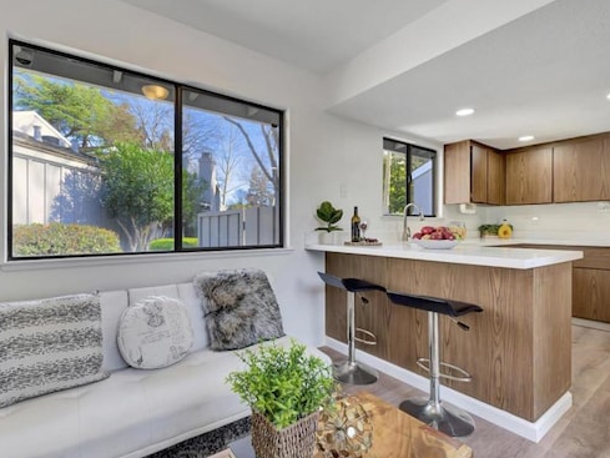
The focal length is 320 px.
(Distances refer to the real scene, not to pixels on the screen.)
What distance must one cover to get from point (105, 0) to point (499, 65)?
258cm

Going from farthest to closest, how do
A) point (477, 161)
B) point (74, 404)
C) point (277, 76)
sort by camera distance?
point (477, 161) → point (277, 76) → point (74, 404)

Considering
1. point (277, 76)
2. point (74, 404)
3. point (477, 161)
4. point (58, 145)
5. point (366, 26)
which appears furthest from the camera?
point (477, 161)

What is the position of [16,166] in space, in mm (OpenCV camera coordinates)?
(-1657, -358, 1682)

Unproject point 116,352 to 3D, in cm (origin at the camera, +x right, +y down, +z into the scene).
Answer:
(-103, 67, 166)

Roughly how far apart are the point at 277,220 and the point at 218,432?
5.60ft

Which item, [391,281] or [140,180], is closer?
[140,180]

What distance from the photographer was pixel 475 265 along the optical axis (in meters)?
2.03

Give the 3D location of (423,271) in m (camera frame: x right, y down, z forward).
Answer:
(0.82, 0.30, 2.36)

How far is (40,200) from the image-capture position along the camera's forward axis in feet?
5.76

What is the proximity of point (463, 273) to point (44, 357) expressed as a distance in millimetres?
2341

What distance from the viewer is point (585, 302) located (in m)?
3.95

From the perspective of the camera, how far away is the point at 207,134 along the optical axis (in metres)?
2.46

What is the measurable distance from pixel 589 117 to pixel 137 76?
4.15m

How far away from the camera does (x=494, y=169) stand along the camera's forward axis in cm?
469

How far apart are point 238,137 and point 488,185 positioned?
355cm

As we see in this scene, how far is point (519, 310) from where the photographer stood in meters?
1.91

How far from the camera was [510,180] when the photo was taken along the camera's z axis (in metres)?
4.83

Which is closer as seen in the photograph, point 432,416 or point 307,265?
point 432,416

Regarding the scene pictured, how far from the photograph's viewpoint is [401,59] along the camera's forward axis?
2.31m

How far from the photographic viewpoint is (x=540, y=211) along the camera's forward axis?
4.79 m

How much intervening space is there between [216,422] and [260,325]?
65cm

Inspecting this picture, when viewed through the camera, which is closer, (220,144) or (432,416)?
(432,416)
